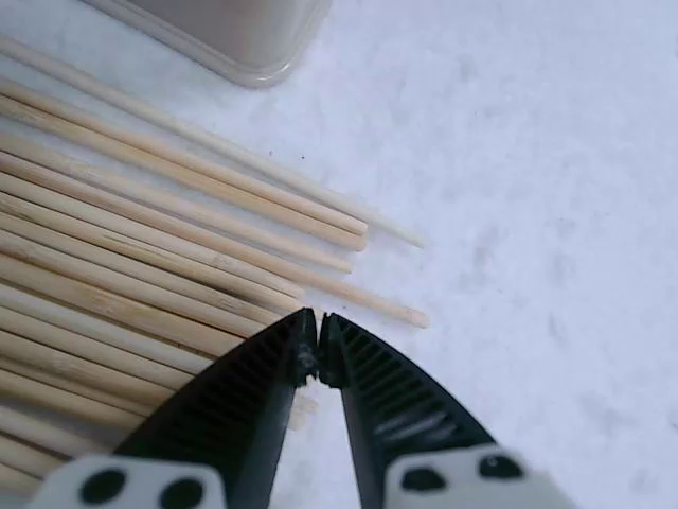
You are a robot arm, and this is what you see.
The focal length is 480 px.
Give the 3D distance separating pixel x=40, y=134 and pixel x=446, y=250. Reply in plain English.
It comes to 15.1 cm.
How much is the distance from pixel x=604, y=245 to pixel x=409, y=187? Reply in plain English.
That's roughly 9.5 cm.
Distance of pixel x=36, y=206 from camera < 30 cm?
yes
